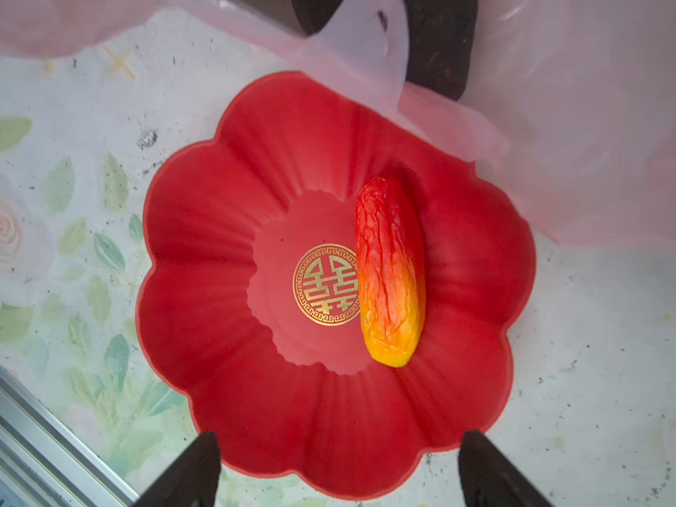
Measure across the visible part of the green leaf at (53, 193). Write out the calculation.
Actual size ≈ 3.7 cm
Opposite edges: (43, 204), (74, 174)
Apparent size = √((74 - 43)² + (204 - 174)²) = 43 px
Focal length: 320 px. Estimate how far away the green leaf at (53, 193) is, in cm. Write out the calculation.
Depth = focal length · actual size / apparent size = 320 · 3.7 / 43 = 27.5 cm
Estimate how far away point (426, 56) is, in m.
0.19
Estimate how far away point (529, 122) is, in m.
0.23
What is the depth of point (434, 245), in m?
0.23
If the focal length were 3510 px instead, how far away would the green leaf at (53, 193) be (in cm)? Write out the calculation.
Depth = focal length · actual size / apparent size = 3510 · 3.7 / 43 = 302.0 cm
